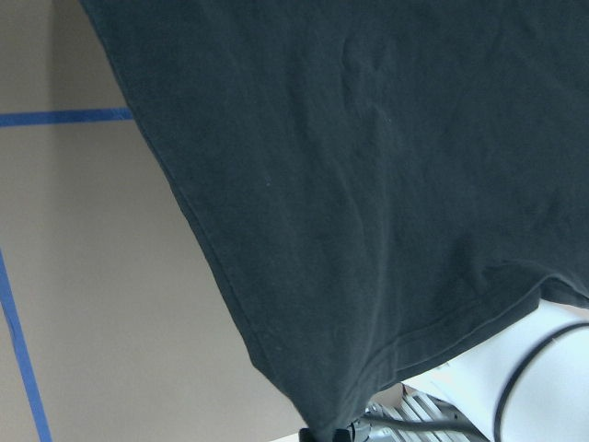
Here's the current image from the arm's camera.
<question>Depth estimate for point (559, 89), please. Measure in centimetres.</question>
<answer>37.5 cm</answer>
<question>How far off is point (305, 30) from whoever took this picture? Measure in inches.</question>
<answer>11.4 in</answer>
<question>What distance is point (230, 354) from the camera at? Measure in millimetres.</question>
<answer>460 mm</answer>
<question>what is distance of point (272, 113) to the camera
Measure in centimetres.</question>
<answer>25.5 cm</answer>
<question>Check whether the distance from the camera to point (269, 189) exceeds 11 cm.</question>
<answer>Yes</answer>
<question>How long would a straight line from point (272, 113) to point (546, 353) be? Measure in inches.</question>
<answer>8.3 in</answer>
